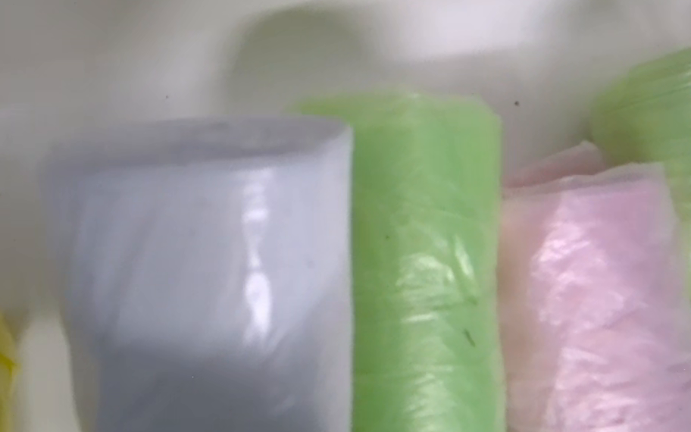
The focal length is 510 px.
The point at (x=608, y=180) is at a depth of 13.7 cm.
Depth-wise, of the point at (x=502, y=11) and the point at (x=669, y=289), the nearer is the point at (x=669, y=289).
From the viewpoint of this photo, the point at (x=656, y=328) is 13.9 cm away.
The point at (x=437, y=176) is at a depth of 11.8 cm.
As the crow flies, the point at (x=656, y=328) to the point at (x=437, y=176) is 6.3 cm.
